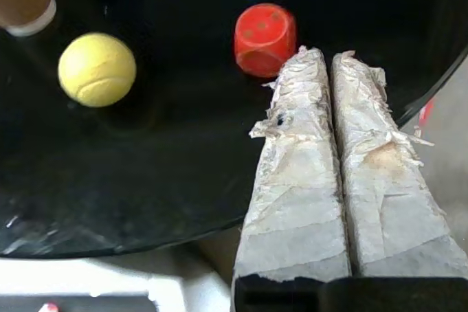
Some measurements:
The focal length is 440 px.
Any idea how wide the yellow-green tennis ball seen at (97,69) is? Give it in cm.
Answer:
Just about 6.3 cm.
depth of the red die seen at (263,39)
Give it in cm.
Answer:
37.9 cm or so.
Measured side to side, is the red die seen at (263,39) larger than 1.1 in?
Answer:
Yes
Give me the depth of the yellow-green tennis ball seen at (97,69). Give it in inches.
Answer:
Roughly 14.8 in from the viewpoint.
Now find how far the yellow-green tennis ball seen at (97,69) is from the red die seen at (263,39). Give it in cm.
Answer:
Roughly 14.4 cm.
